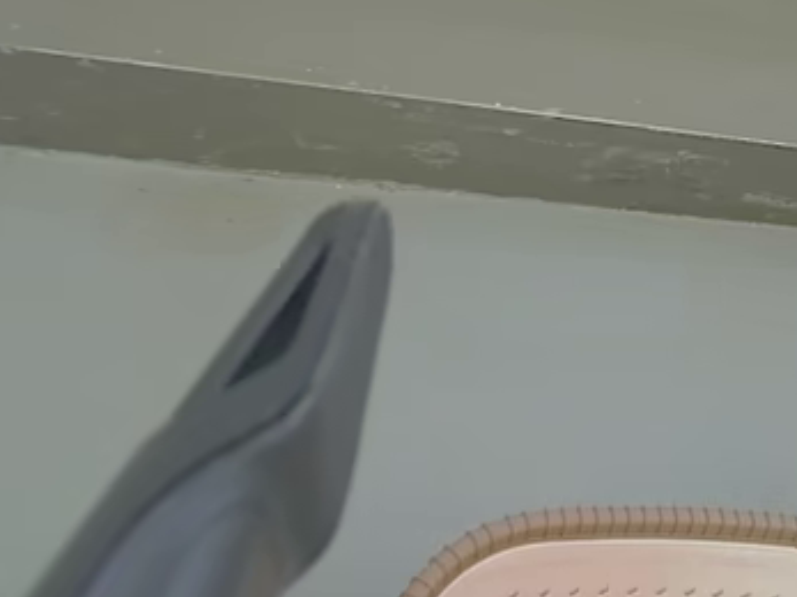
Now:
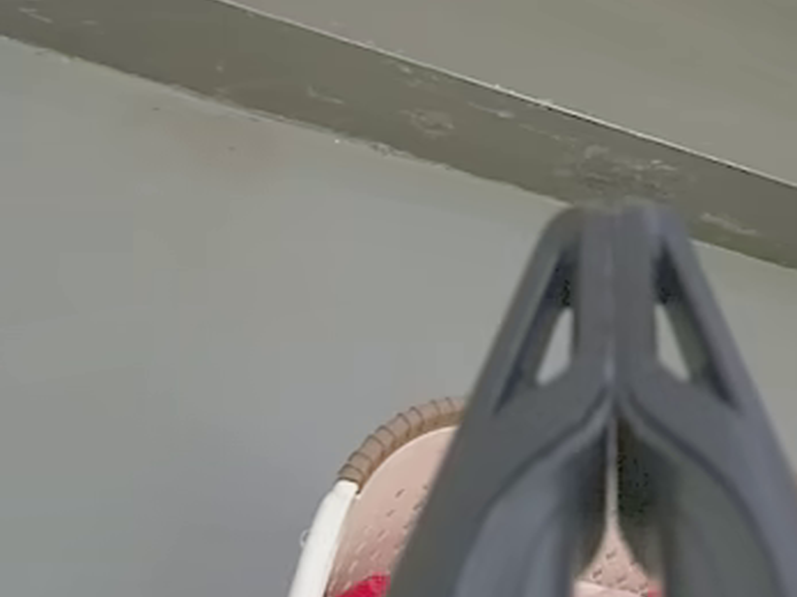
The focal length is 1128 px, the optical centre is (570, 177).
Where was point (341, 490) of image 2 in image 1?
out of view
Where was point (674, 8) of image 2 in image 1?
out of view
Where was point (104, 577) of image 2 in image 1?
out of view
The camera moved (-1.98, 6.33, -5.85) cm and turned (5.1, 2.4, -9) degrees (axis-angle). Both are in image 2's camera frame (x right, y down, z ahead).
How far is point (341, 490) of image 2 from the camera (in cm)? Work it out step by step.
Same point in image 1: out of view, so can't triangulate
Depth ~ 39.2 cm
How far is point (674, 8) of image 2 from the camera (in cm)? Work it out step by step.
Same point in image 1: out of view, so can't triangulate
Depth ~ 84.1 cm
